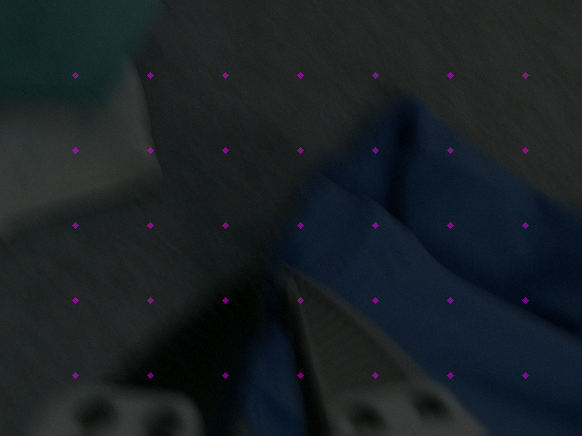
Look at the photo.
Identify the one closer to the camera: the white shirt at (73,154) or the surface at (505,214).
The nearer one is the white shirt at (73,154).
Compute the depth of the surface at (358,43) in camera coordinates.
Roughly 7.3 inches.
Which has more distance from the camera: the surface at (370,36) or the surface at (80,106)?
The farther one is the surface at (370,36).
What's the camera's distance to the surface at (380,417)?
Somewhere near 2.8 inches.
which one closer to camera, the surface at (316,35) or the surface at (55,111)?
The surface at (55,111) sits closer.
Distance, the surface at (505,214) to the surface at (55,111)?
Around 7.0 inches.
